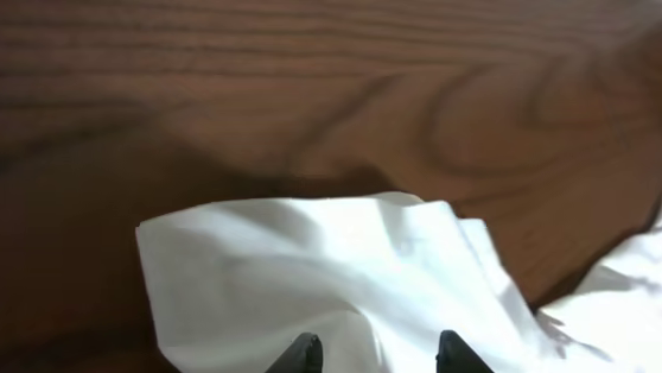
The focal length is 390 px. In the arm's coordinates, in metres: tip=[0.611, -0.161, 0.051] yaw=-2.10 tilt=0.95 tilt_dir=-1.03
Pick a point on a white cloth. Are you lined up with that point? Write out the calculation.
White cloth: pixel (371, 272)
Spot straight below the gripper: (284, 350)
Gap right in the picture ~ 0.026 m
Gap up in the picture ~ 0.028 m
Picture right, in the arm's axes = (cos(yaw), sin(yaw)) = (cos(-2.10), sin(-2.10)) = (-0.505, -0.863)
Picture up, in the arm's axes = (-sin(yaw), cos(yaw)) = (0.863, -0.505)
Move = gap right * picture right + gap up * picture up = 0.026 * (-0.505, -0.863) + 0.028 * (0.863, -0.505) = (0.011, -0.037) m
Target = tip + move = (0.611, -0.161) + (0.011, -0.037) = (0.622, -0.198) m
Length of the move = sqrt(0.011**2 + (-0.037)**2) = 0.039 m
Lined up (within 0.02 m)? 0.039 >= 0.02, so no
